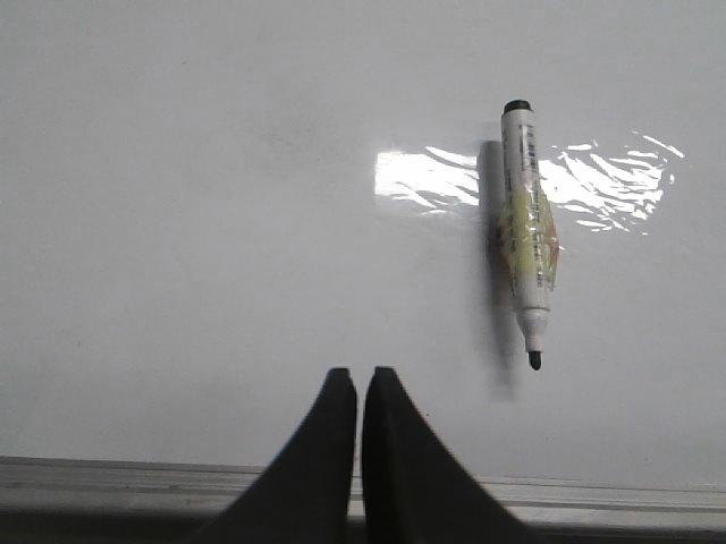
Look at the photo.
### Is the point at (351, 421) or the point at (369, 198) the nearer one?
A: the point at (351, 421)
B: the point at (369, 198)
A

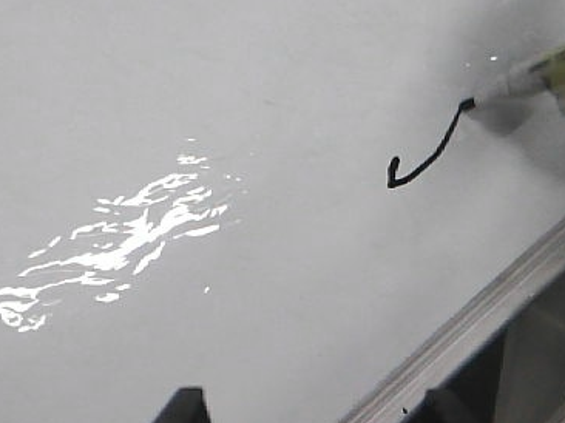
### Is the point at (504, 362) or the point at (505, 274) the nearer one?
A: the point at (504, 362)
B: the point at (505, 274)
B

